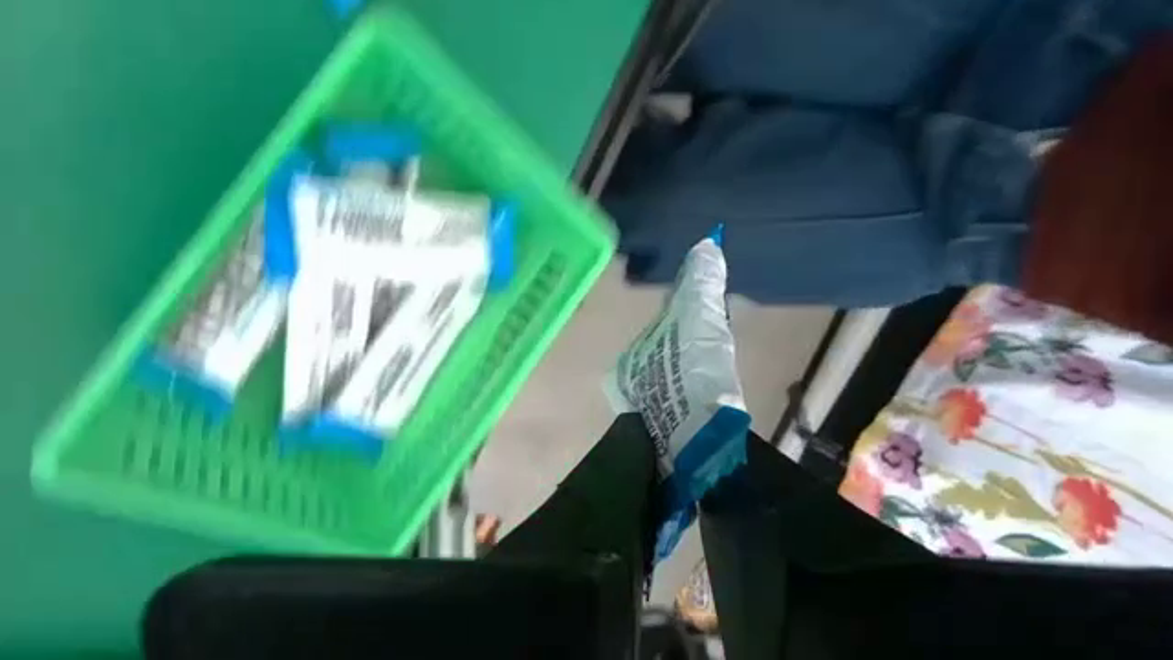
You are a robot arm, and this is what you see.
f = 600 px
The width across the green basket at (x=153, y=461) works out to 0.153 m.
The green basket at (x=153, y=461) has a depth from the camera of 0.174 m.
